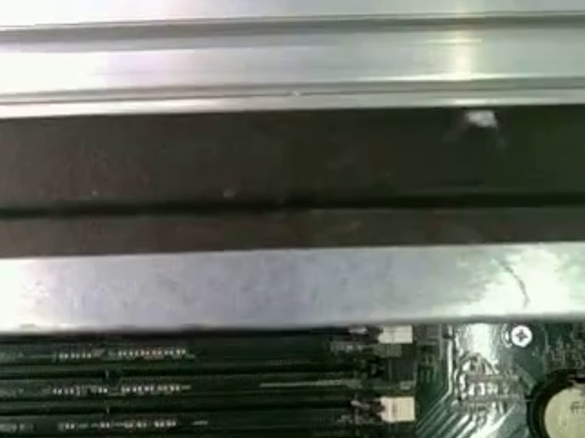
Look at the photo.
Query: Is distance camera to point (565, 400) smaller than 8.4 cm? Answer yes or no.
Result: no
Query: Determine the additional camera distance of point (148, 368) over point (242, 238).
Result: It's 14.1 cm farther away.
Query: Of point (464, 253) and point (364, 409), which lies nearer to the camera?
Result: Point (464, 253) is in front.
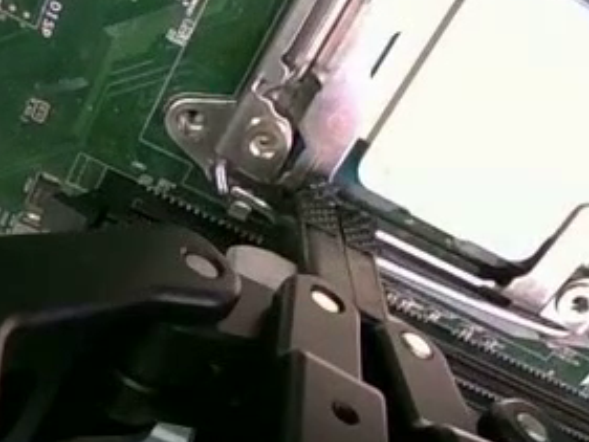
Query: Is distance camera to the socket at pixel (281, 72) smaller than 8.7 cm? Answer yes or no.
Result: no
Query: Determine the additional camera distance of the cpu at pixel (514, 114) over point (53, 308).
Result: It's 5.4 cm farther away.
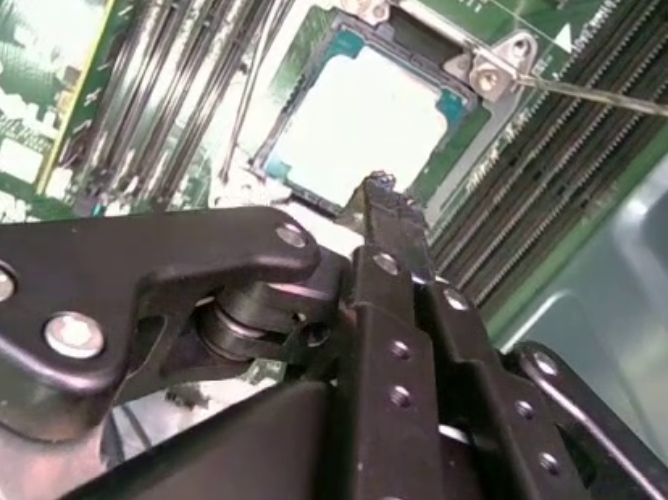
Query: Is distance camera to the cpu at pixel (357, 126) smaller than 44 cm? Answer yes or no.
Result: yes
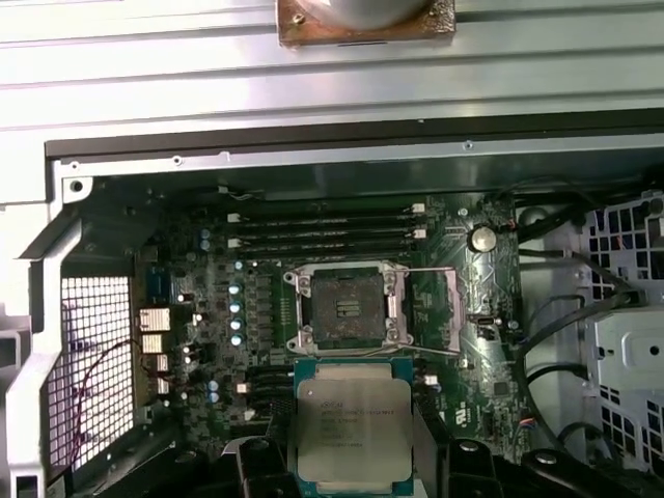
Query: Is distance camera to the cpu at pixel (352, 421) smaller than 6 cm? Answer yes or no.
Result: no
